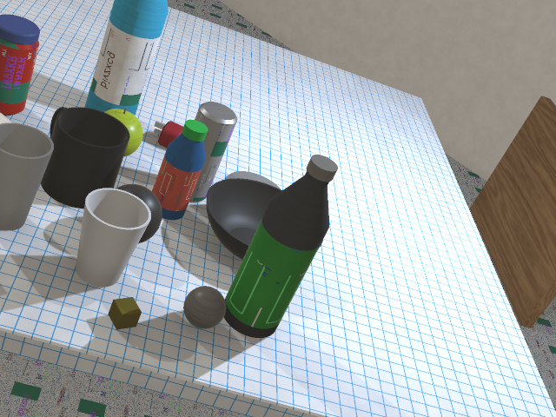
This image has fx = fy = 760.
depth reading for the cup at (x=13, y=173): 79.5 cm
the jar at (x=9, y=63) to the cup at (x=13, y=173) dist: 25.7 cm
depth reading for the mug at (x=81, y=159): 89.2 cm
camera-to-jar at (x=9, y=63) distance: 98.7 cm
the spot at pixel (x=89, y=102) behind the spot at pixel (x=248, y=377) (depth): 30.7 cm
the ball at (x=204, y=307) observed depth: 81.1 cm
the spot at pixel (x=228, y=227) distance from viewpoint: 101.5 cm
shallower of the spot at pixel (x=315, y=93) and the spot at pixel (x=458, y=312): The spot at pixel (x=458, y=312)
